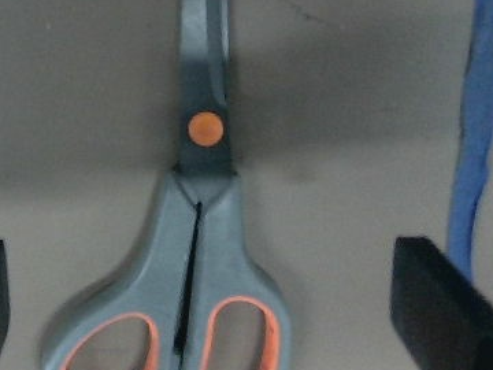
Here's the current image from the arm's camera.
Quick one: depth of the scissors? In centimeters, please. 18.8 cm
What's the sideways correction so the jaws line up with the scissors? In centimeters, please. 0.3 cm right
